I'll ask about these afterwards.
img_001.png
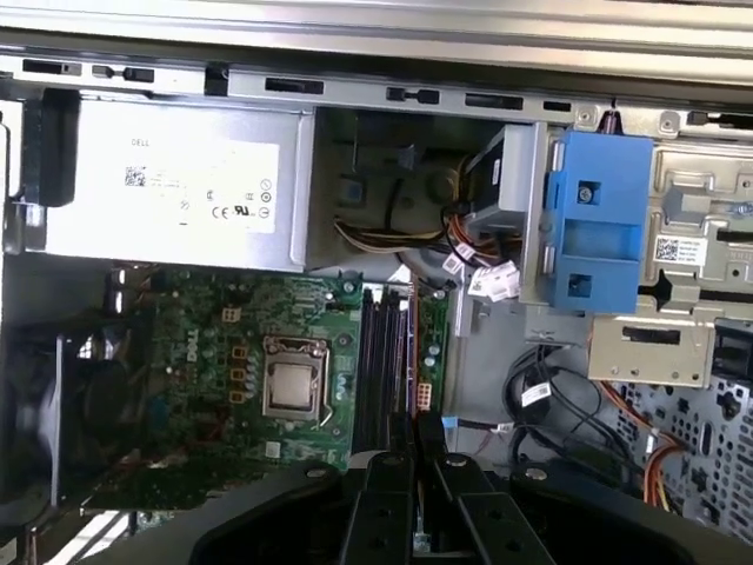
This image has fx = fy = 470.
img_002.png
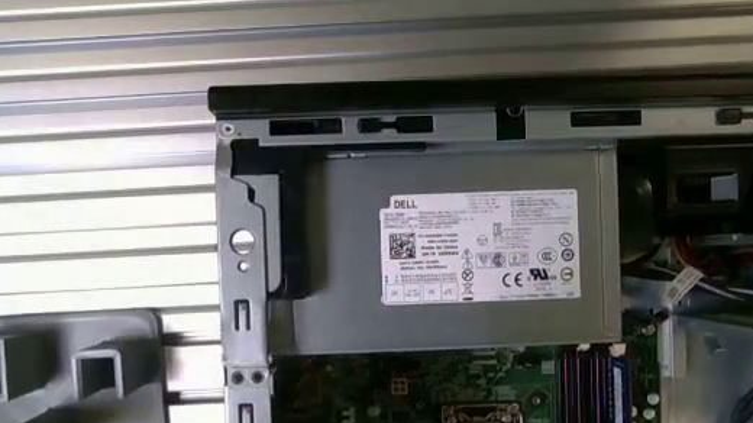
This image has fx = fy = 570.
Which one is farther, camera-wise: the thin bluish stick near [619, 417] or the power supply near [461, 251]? thin bluish stick
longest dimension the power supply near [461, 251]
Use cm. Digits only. 12.2
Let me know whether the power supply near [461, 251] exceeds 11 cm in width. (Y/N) N
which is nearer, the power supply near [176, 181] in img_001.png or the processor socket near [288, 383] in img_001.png power supply
